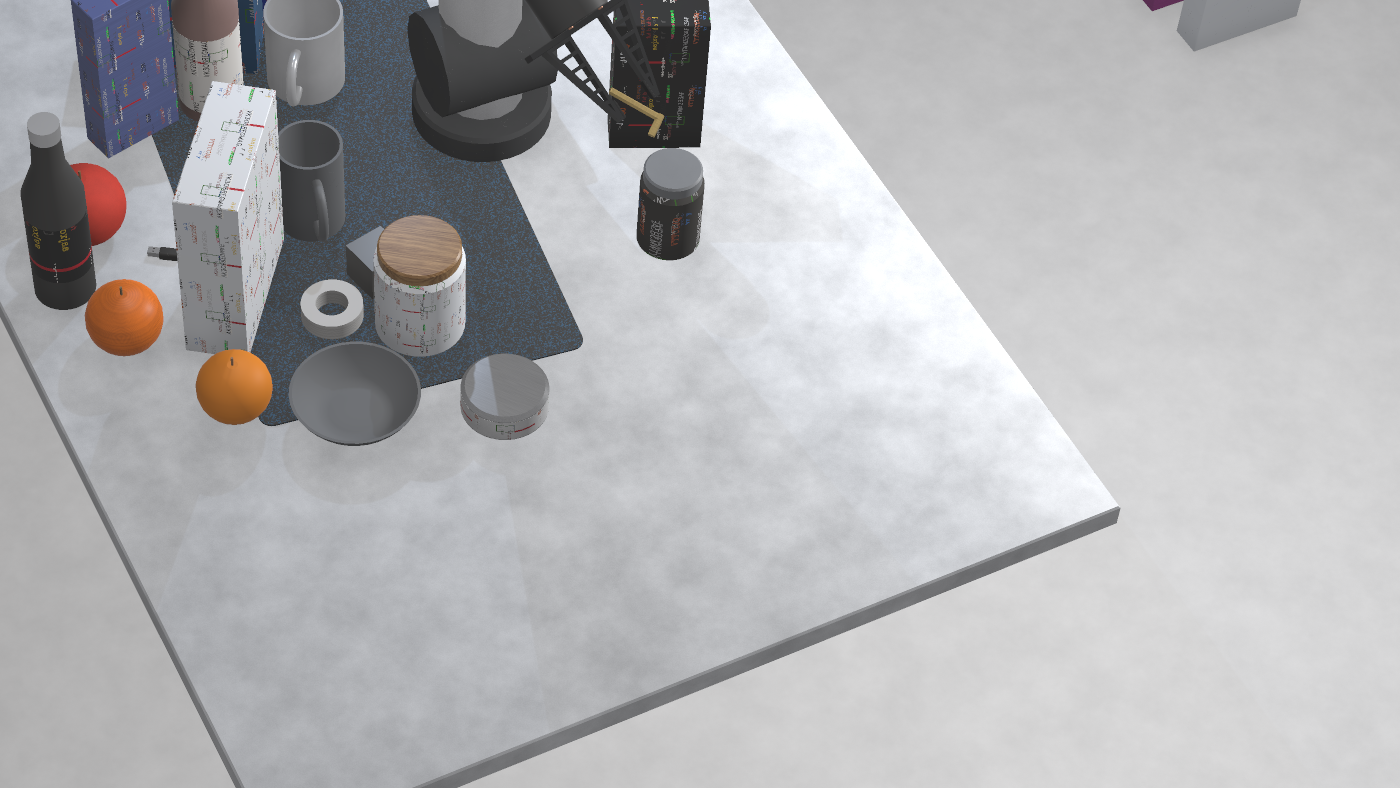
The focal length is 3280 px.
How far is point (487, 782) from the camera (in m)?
3.953
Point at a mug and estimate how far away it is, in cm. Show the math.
Position in the image: (311, 180)
Opposite edges: (309, 120), (315, 240)
Size in pixels = √((315 - 309)² + (240 - 120)²) = 120 px
Physical size ≈ 11.9 cm
Distance = focal length × physical size / size in pixels = 3280 × 11.9 / 120 = 325.3 cm
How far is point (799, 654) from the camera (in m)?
4.099
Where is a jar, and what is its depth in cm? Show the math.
Position in the image: (419, 286)
Opposite edges: (419, 215), (419, 356)
Size in pixels = 356 - 215 = 141 px
Physical size ≈ 13.8 cm
Distance = focal length × physical size / size in pixels = 3280 × 13.8 / 141 = 321.0 cm
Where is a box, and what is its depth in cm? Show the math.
Position in the image: (673, 71)
Opposite edges: (610, 72), (706, 75)
Size in pixels = √((706 - 610)² + (75 - 72)²) = 96 px
Physical size ≈ 9.7 cm
Distance = focal length × physical size / size in pixels = 3280 × 9.7 / 96 = 331.4 cm
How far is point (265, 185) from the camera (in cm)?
313.0
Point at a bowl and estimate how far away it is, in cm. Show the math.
Position in the image: (354, 393)
Opposite edges: (289, 394), (420, 394)
Size in pixels = 420 - 289 = 131 px
Physical size ≈ 12.4 cm
Distance = focal length × physical size / size in pixels = 3280 × 12.4 / 131 = 310.5 cm
